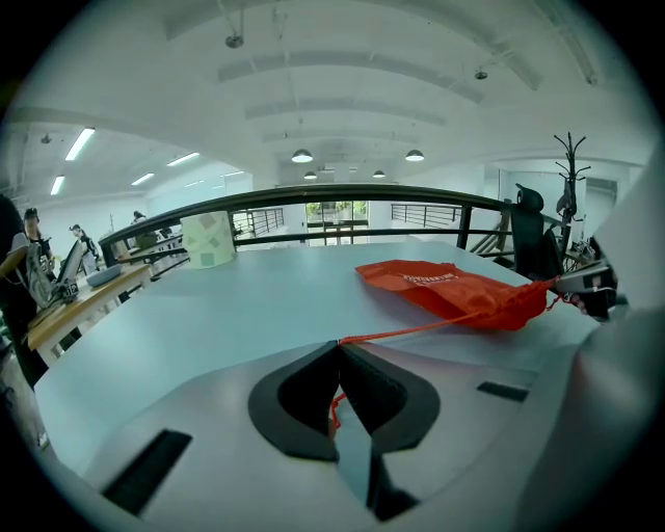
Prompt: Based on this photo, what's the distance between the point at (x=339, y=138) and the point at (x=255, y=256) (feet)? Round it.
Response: 17 feet.

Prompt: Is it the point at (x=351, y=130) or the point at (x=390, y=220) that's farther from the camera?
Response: The point at (x=390, y=220).

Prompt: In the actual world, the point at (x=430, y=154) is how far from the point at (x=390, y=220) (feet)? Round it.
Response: 9 feet.

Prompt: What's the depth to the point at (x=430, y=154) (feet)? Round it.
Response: 13 feet.

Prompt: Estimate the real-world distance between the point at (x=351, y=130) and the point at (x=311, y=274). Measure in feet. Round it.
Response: 17 feet.

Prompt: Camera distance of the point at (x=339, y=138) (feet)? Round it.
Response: 13 feet.

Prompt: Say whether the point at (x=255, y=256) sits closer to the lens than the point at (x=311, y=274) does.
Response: No.

